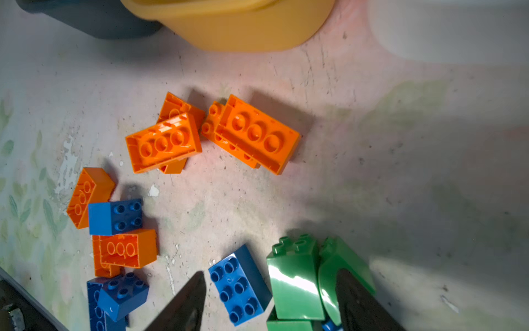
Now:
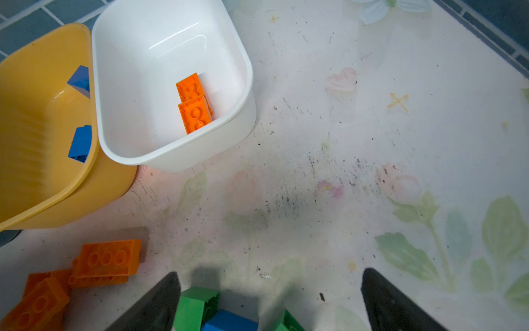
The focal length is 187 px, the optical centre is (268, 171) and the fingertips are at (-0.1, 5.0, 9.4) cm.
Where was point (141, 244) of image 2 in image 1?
[298, 142]
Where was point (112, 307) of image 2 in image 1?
[234, 183]
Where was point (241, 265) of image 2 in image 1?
[420, 265]
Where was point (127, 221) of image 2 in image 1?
[281, 93]
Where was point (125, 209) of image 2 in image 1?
[284, 74]
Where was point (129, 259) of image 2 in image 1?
[281, 153]
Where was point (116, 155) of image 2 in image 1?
out of view
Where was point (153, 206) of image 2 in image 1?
[327, 93]
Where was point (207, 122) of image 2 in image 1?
out of view
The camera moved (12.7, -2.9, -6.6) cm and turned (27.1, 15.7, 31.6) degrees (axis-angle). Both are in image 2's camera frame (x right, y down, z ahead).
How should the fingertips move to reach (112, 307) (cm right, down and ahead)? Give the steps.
Same point in image 1: (234, 183)
Lens distortion: small
With the camera's turn undone = (234, 183) rotated by (-27.1, -15.7, -31.6) degrees = (210, 324)
Shift in x = 210 - 112 = 98 px
Pixels from centre = 210 - 268 = -58 px
Depth = (focal length * move right - pixels from centre * move ahead) / shift = (187 * 12.7 - (-58) * (-6.6)) / 98 = (2374.9 - 382.8) / 98 = 1992.1 / 98 = 20.3 cm
Right of the camera ~ -17.1 cm
Down from the camera ~ 13.8 cm
Offset = (right, down, depth) - fingertips = (-17.1, 13.8, 20.3) - (-0.1, 5.0, 9.4) = (-17.0, 8.8, 10.9) cm
Between the fingers? no
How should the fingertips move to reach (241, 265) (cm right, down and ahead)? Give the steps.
Same point in image 1: (420, 265)
Lens distortion: small
With the camera's turn undone = (420, 265) rotated by (-27.1, -15.7, -31.6) degrees = (425, 270)
Shift in x = 425 - 241 = 184 px
Pixels from centre = 425 - 268 = 157 px
Depth = (focal length * move right - pixels from centre * move ahead) / shift = (187 * 12.7 - 157 * (-6.6)) / 184 = (2374.9 - (-1036.2)) / 184 = 3411.1 / 184 = 18.5 cm
Right of the camera ~ -2.7 cm
Down from the camera ~ 8.6 cm
Offset = (right, down, depth) - fingertips = (-2.7, 8.6, 18.5) - (-0.1, 5.0, 9.4) = (-2.6, 3.6, 9.1) cm
Between the fingers? no
